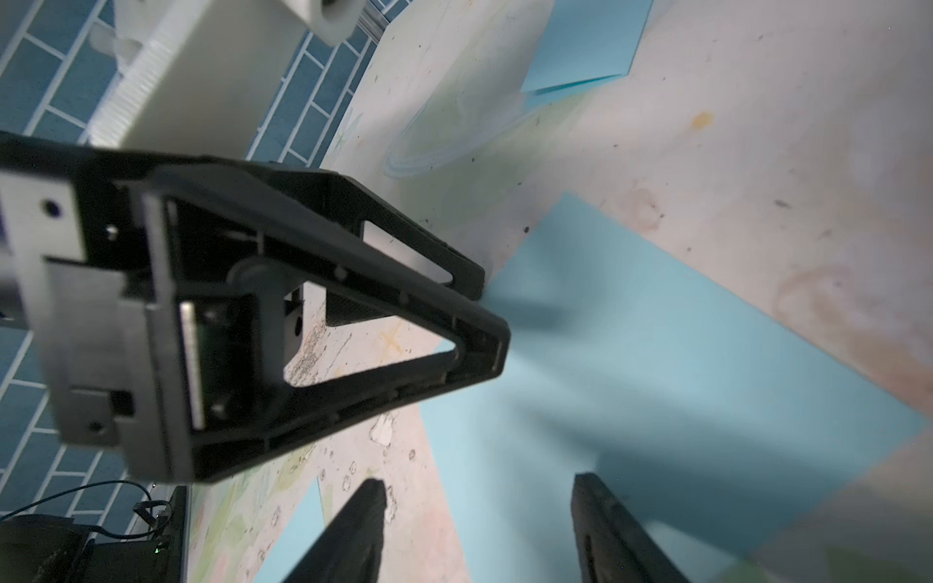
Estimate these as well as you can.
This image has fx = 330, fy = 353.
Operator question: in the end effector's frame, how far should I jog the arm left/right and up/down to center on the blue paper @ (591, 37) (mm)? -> Move 59 mm to the right and 126 mm up.
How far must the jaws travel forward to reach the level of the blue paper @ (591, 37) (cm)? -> Looks like 14.2 cm.
